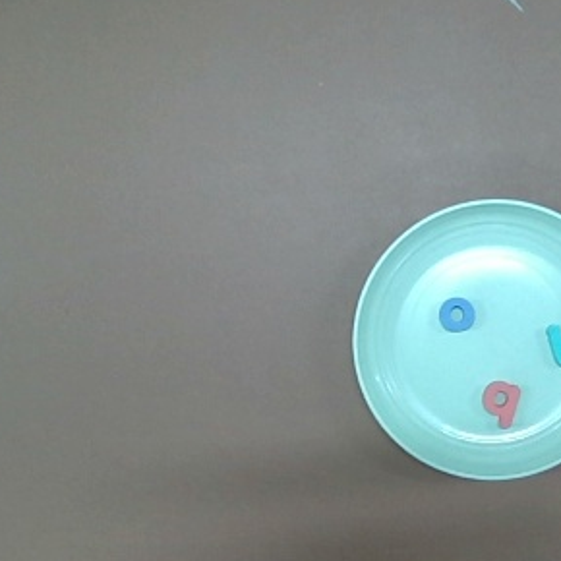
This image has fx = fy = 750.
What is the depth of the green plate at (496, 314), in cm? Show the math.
Actual size ≈ 19.7 cm
Edge pixels: (494, 200), (494, 478)
Size in pixels = 478 - 200 = 278 px
Depth = focal length · actual size / size in pixels = 750 · 19.7 / 278 = 53.1 cm
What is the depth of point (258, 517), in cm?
57.2
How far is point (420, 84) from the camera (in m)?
0.534
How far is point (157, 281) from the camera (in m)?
0.556
